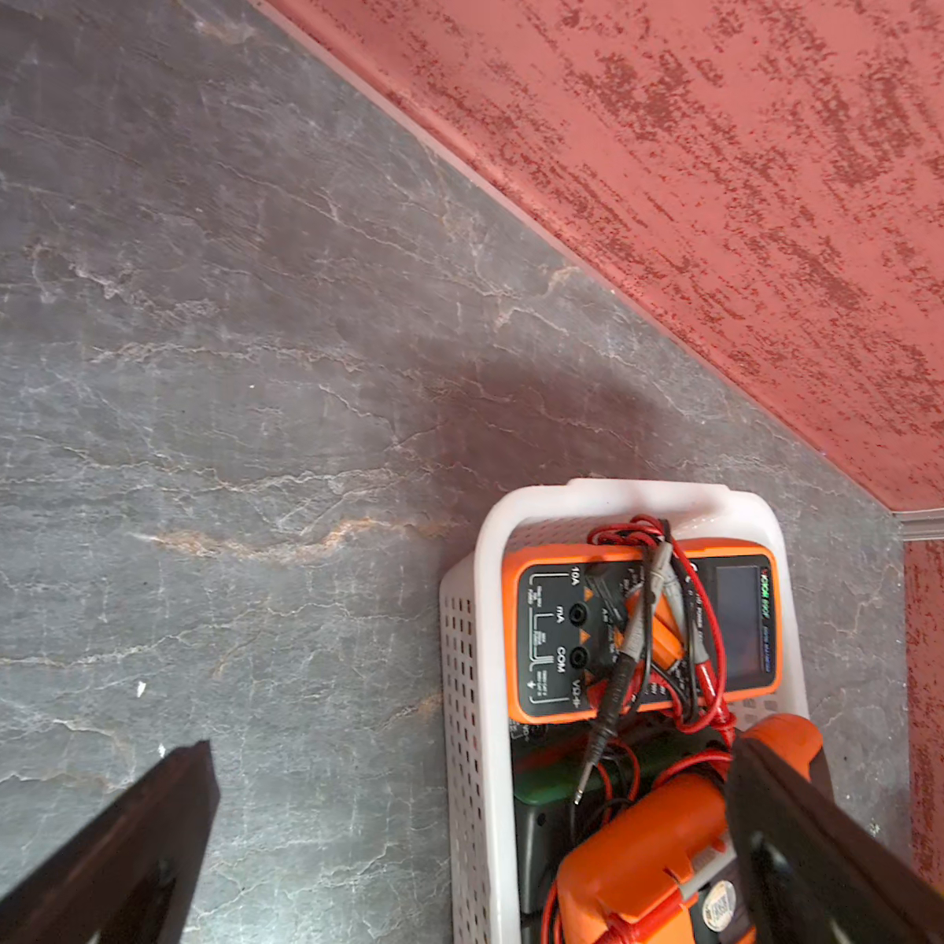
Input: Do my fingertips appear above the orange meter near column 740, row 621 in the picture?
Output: No.
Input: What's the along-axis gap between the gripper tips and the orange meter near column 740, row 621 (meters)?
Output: The forward distance from the fingertips along the approach axis to the orange meter near column 740, row 621 is 0.163 m.
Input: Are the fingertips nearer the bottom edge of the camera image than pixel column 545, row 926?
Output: No.
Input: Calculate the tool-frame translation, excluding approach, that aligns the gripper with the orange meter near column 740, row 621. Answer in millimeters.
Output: The in-plane displacement from the gripper axis to the orange meter near column 740, row 621 amounts to 151 mm right and 114 mm down.
